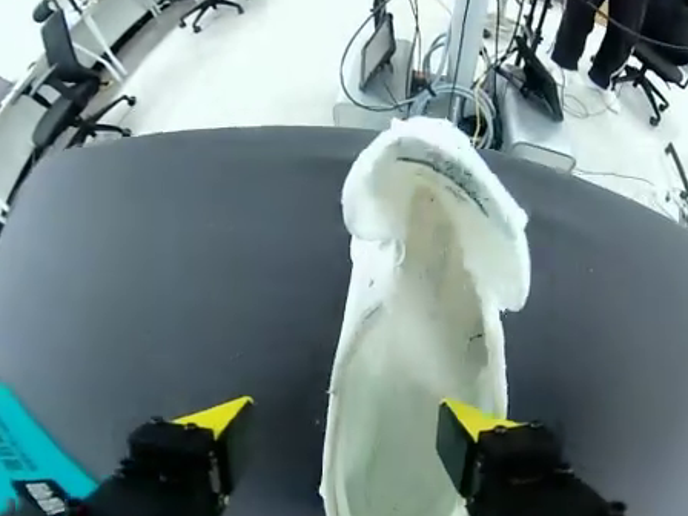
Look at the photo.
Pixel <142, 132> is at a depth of 153.0cm.
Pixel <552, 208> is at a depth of 24.1cm.
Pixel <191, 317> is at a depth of 24.2cm.
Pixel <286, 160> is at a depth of 28.8cm.
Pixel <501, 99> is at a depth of 90.9cm.
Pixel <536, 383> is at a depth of 19.2cm.
